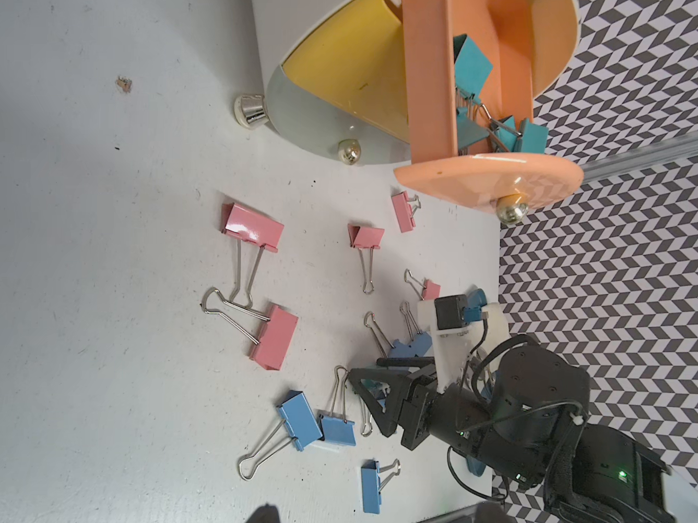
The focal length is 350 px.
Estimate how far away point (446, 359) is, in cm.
35.3
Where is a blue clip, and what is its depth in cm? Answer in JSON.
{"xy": [370, 470], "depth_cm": 43.3}
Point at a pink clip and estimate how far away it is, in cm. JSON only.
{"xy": [256, 229], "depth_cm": 31.4}
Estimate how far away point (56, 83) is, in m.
0.220
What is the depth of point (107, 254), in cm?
23.6
